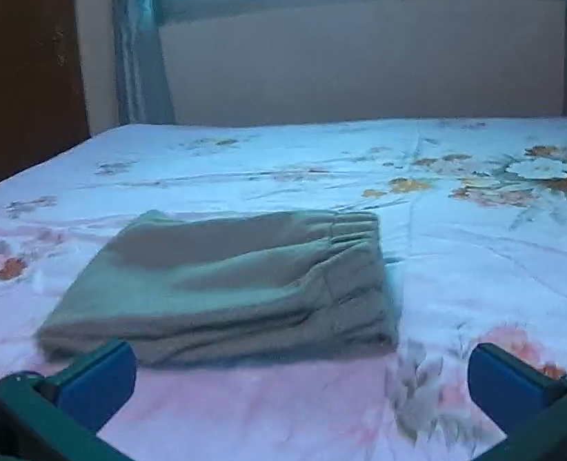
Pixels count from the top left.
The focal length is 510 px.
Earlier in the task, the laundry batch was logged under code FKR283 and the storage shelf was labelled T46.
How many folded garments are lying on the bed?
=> One
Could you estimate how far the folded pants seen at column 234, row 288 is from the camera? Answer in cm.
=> 43.4 cm.
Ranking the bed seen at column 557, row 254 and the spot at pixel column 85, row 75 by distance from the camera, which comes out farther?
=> The spot at pixel column 85, row 75.
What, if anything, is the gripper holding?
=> Nothing
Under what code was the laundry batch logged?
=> The laundry batch was logged under code FKR283.
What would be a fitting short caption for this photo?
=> Folded garment on a floral bedsheet
